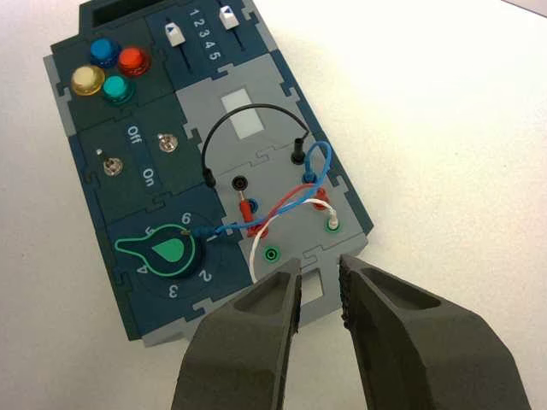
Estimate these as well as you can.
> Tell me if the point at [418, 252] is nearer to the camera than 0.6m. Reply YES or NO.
YES
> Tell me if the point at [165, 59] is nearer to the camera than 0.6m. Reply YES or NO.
YES
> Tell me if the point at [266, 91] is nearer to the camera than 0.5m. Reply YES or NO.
YES
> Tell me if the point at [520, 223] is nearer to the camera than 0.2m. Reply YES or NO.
NO
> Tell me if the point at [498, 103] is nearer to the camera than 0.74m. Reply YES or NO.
YES
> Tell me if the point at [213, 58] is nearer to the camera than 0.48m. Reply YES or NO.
YES
